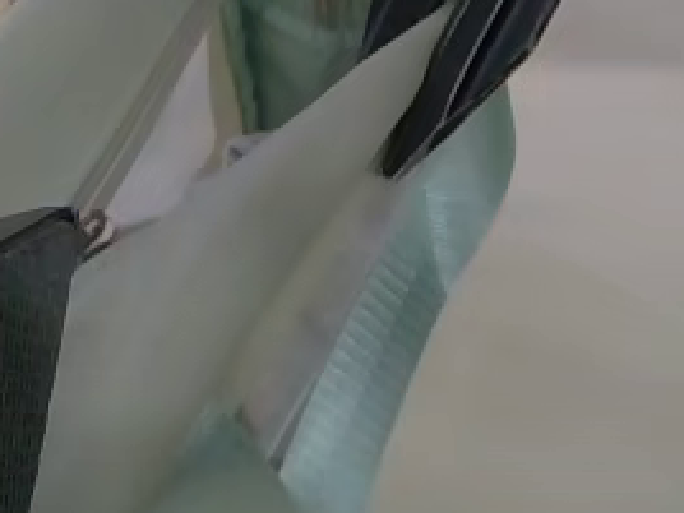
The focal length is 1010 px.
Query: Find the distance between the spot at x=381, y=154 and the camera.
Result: ~19.5 cm
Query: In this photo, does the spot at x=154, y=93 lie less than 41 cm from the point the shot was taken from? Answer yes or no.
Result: Yes
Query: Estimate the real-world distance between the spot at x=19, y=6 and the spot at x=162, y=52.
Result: ~2.9 cm
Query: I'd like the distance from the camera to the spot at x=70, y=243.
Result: ~9.9 cm
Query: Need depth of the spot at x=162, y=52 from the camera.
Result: ~19.5 cm
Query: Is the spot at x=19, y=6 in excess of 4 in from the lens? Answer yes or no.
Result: Yes
